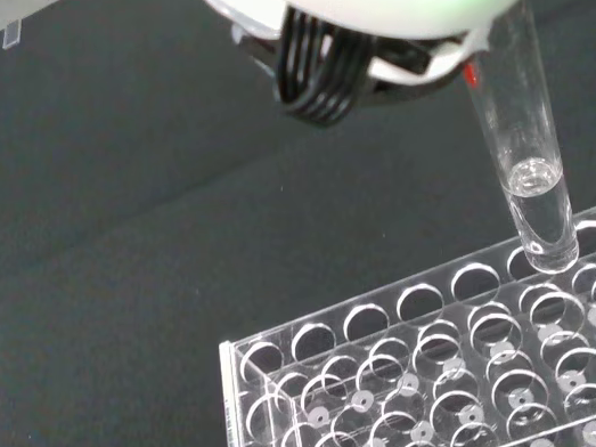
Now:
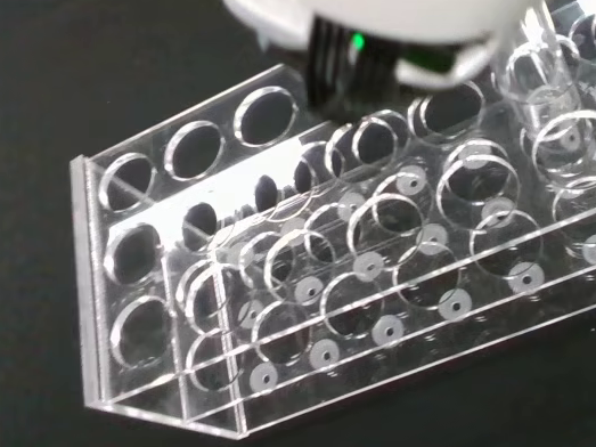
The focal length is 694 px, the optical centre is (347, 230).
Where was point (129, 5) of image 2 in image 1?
[227, 205]
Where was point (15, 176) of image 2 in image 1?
[123, 335]
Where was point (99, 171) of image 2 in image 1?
[239, 354]
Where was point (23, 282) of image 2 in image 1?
[127, 426]
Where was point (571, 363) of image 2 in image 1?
out of view
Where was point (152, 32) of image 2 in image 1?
[245, 229]
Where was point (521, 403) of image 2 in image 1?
out of view
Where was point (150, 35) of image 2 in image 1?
[244, 232]
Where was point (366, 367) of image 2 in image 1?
out of view
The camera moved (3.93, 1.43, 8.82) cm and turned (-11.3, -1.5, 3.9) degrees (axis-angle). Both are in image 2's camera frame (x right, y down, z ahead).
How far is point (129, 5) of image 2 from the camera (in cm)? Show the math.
In image 1: (227, 205)
Lens distortion: small
Without the rotation = (227, 205) rotated by (11.3, 1.5, -3.9) degrees = (237, 74)
Parallax in x = 237 - 129 = 108 px
Pixels from centre = 237 - 347 = -110 px
Depth = (focal length × move right - pixels from centre × move ahead) / parallax = (694 × 3.93 - (-110) × 8.82) / 108 = (2727.42 - (-970.2)) / 108 = 3697.62 / 108 = 34.2 cm
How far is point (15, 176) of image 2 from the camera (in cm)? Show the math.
In image 1: (123, 335)
Lens distortion: small
Without the rotation = (123, 335) rotated by (11.3, 1.5, -3.9) degrees = (148, 211)
Parallax in x = 148 - 15 = 133 px
Pixels from centre = 148 - 347 = -199 px
Depth = (focal length × move right - pixels from centre × move ahead) / parallax = (694 × 3.93 - (-199) × 8.82) / 133 = (2727.42 - (-1755.18)) / 133 = 4482.6 / 133 = 33.7 cm
